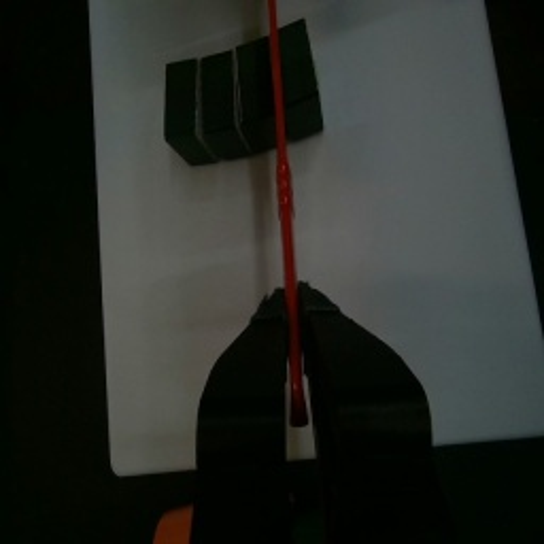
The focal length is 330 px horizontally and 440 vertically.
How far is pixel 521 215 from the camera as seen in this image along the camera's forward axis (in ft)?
0.61

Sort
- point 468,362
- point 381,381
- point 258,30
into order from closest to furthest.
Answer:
point 381,381
point 468,362
point 258,30

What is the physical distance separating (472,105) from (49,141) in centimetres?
29.8

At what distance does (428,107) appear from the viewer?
0.660ft

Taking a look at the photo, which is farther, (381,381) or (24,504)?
(24,504)

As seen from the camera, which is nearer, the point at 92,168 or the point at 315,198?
the point at 315,198

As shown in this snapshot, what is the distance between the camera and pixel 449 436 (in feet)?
0.61

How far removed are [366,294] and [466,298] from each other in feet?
0.18

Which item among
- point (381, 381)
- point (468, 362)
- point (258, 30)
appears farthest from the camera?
point (258, 30)

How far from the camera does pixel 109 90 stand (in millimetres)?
248

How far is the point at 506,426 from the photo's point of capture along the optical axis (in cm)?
18.0

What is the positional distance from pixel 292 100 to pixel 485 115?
0.12 metres

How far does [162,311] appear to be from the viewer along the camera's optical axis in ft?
0.74

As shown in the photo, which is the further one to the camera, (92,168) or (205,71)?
(92,168)

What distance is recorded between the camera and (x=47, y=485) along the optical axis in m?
0.23

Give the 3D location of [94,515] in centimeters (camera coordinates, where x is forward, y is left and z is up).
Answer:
(22.3, 12.2, -12.3)

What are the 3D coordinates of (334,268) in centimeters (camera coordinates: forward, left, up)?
(20.5, -3.7, 0.2)

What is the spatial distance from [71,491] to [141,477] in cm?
5.5

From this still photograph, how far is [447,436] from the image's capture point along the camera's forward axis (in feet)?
0.61

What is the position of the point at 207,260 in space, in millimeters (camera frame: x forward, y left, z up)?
(221, 45, 6)

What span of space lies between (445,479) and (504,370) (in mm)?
56

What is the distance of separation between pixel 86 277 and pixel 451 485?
257mm

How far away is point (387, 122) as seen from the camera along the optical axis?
205 millimetres
